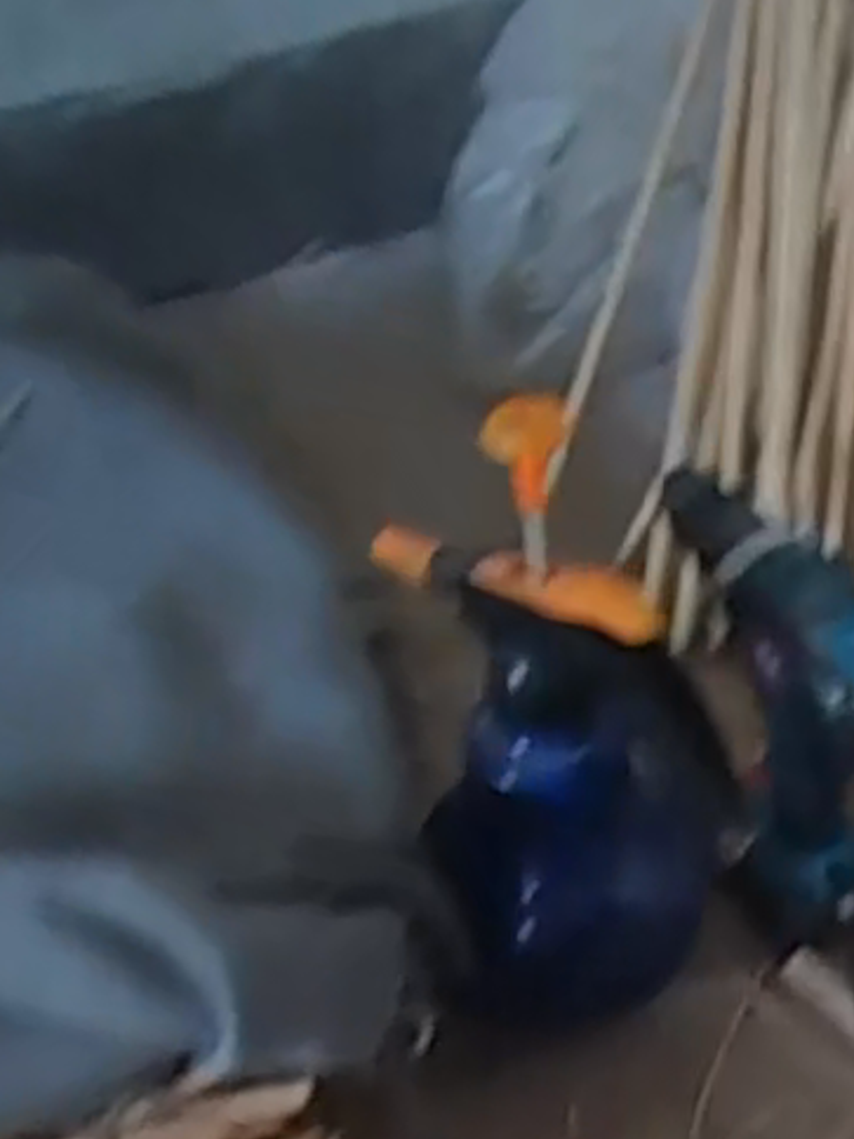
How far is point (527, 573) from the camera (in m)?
0.630
